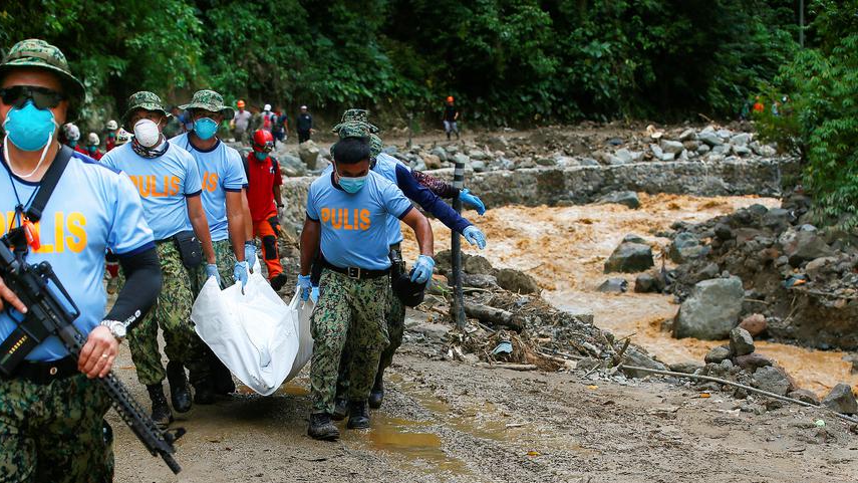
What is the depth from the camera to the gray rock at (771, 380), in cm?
856.2
